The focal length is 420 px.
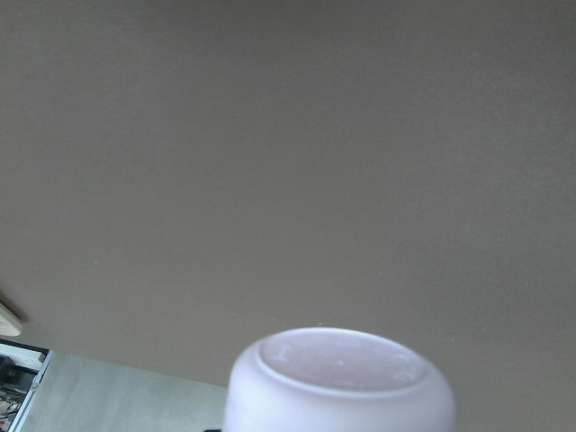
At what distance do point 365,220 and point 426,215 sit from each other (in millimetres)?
30

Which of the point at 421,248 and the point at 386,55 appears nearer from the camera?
the point at 386,55

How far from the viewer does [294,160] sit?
19.0 centimetres

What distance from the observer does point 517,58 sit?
0.438 ft

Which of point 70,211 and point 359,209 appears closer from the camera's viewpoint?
point 359,209

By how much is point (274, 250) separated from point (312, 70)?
0.133m

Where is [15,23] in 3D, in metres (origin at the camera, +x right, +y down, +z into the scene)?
(-0.100, -0.071, 0.152)

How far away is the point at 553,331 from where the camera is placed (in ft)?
0.948

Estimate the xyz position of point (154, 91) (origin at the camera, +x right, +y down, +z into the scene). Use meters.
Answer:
(-0.054, -0.051, 0.169)

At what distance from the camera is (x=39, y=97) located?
18.3 centimetres

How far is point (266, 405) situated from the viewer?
0.118 m

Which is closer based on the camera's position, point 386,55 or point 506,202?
point 386,55

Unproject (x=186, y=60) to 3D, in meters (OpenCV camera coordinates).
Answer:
(-0.038, -0.058, 0.155)

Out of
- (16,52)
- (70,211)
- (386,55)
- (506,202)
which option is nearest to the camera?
(386,55)

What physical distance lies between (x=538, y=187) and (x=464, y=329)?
16.1 centimetres

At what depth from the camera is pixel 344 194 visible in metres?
0.205

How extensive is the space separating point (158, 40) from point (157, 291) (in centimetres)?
23.6

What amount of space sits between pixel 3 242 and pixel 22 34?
0.214 m

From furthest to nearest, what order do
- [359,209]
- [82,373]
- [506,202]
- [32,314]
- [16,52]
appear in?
[82,373] > [32,314] > [359,209] > [506,202] > [16,52]

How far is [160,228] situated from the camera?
25.9 centimetres

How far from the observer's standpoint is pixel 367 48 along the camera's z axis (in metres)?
0.139

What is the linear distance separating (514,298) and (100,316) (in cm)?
36.7

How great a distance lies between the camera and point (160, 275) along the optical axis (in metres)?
0.316
